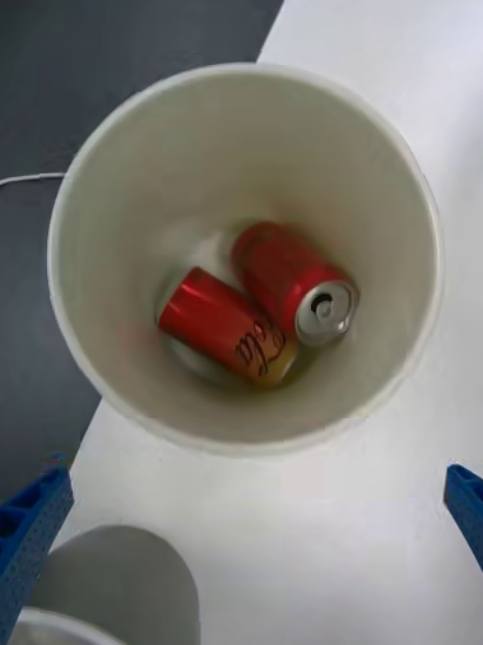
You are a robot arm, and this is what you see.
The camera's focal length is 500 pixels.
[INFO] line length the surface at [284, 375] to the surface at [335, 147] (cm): 19.8
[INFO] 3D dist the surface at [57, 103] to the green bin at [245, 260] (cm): 111.4
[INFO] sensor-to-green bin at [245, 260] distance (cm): 44.4
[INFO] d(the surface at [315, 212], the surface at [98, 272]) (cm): 17.6
